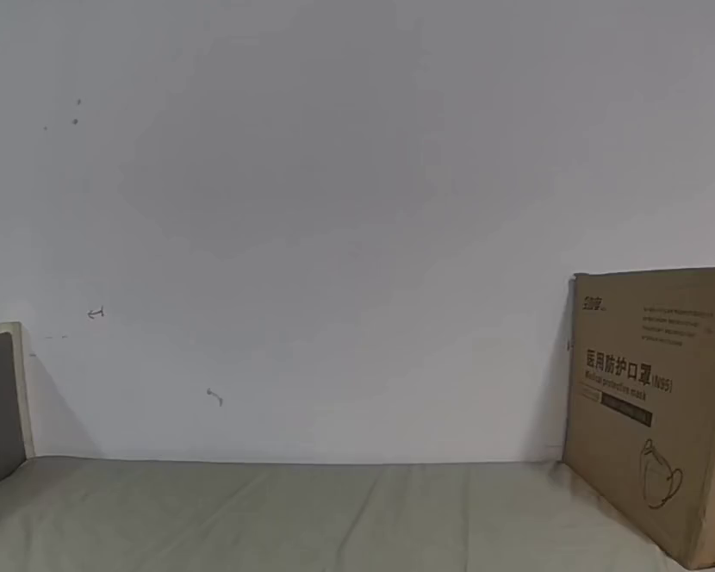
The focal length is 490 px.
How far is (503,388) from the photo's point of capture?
1.19 metres

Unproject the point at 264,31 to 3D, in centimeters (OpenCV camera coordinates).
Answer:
(-24.5, -68.8, 120.4)

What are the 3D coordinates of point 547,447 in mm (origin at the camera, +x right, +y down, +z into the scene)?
(510, 415, 1187)

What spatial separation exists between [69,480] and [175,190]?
0.76m

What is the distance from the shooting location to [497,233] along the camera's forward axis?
1.19 m

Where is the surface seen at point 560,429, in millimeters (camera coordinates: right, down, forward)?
(544, 366, 1190)

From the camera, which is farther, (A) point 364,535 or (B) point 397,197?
(B) point 397,197

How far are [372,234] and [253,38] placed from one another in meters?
0.62

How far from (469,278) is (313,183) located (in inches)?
17.55

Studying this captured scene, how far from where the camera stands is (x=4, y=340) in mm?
1100

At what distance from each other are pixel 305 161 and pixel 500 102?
1.689ft

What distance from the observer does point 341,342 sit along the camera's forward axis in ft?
3.91

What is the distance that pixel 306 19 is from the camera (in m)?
1.20

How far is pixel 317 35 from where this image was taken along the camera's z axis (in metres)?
1.20

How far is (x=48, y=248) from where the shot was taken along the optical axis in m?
1.20

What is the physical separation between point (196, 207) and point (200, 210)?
1.3 cm

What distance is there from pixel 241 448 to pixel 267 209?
60.7cm

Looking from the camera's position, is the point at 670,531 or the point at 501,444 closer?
the point at 670,531

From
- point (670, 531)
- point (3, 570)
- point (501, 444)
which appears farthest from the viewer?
point (501, 444)

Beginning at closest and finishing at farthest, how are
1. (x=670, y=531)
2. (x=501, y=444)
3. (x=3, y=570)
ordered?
1. (x=3, y=570)
2. (x=670, y=531)
3. (x=501, y=444)

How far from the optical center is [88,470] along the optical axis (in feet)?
3.42

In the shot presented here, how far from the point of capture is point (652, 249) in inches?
46.17
